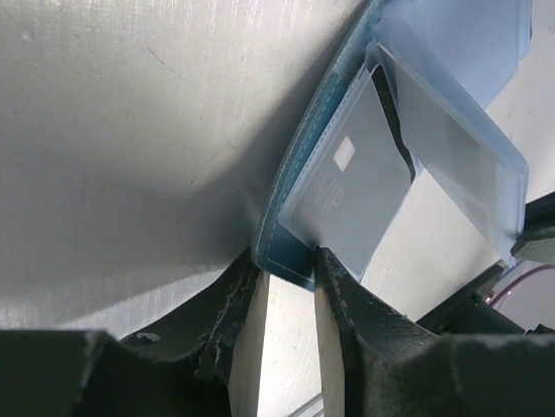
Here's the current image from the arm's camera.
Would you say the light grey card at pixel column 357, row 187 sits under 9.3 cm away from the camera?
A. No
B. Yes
A. No
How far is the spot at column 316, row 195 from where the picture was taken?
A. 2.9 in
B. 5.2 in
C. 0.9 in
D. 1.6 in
B. 5.2 in
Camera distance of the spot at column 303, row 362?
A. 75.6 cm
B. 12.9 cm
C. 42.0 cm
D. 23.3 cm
D. 23.3 cm
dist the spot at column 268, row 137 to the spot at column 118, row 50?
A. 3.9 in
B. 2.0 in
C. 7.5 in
B. 2.0 in
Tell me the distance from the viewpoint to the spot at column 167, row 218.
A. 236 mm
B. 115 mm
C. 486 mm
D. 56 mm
B. 115 mm
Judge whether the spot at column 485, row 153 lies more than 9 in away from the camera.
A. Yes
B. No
B. No
